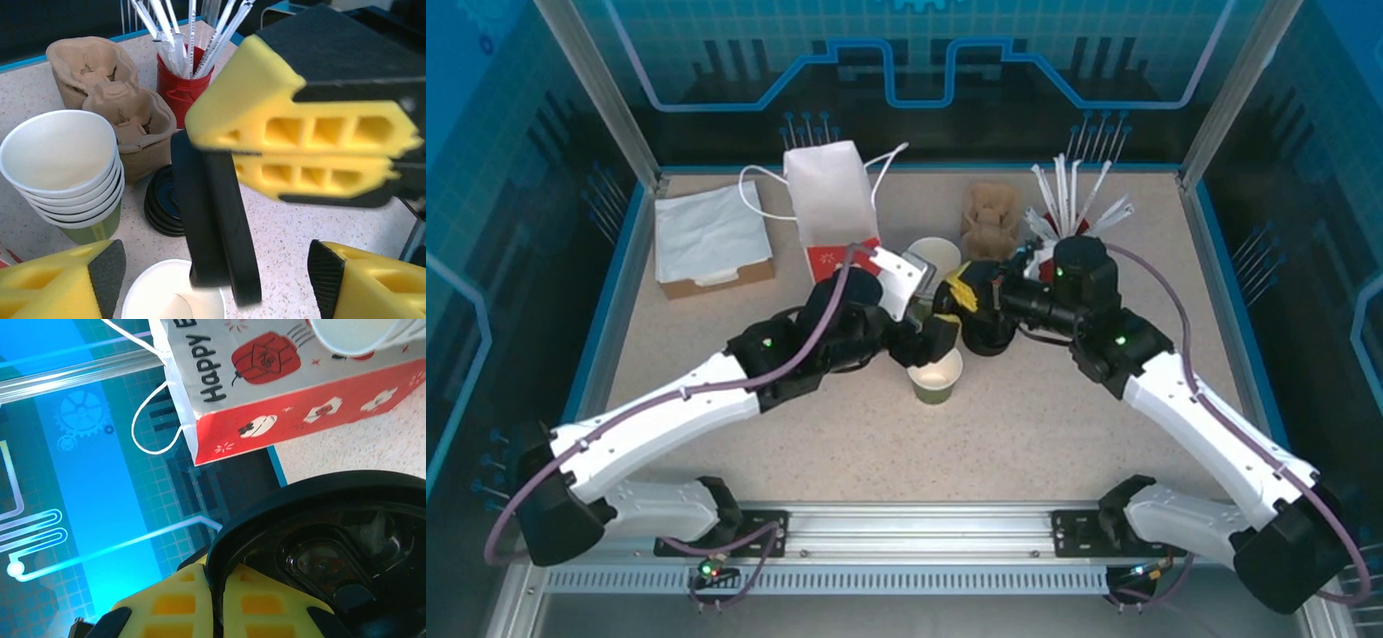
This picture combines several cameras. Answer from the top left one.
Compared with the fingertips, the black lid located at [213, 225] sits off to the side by 0.1 cm left.
